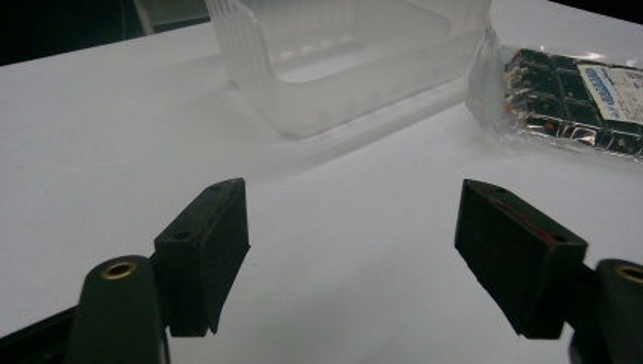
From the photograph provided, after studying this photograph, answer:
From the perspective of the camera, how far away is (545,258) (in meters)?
0.068

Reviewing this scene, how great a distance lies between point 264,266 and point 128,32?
1702 mm

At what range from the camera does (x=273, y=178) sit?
0.760 ft

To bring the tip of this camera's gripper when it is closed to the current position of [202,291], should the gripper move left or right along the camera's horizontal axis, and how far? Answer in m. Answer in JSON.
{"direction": "left", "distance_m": 0.035}

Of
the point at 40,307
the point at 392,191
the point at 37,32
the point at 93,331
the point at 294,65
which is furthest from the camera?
the point at 37,32

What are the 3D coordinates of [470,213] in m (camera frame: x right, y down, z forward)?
(0.043, 0.009, 0.095)

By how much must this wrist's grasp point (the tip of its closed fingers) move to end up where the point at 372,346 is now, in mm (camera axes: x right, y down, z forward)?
(15, 71, 43)

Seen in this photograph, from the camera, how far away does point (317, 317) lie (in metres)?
0.166

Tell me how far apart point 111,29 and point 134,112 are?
151.3 centimetres

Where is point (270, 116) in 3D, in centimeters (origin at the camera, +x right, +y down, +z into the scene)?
(-4.0, -5.2, 26.0)

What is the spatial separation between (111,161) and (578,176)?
343 millimetres

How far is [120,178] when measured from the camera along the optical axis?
0.229 meters

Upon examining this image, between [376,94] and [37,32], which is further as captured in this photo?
[37,32]

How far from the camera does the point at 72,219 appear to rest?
0.205 metres

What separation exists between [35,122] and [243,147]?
180 mm

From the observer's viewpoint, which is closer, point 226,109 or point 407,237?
point 407,237

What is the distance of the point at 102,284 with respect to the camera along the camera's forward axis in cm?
6.1

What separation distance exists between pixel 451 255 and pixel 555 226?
0.412ft

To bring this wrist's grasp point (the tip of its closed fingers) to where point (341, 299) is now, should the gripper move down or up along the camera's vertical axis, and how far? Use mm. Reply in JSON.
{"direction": "down", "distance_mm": 54}

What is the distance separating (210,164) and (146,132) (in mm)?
70

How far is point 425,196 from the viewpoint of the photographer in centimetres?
22.3

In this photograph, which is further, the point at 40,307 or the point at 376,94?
the point at 376,94

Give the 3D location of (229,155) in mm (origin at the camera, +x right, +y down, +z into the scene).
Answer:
(-69, -20, 247)

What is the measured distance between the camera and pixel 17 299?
0.170 meters

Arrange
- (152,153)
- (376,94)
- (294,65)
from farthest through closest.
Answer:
(294,65), (376,94), (152,153)

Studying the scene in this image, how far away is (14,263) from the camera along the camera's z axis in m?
0.184

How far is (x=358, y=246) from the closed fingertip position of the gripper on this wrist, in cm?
8.8
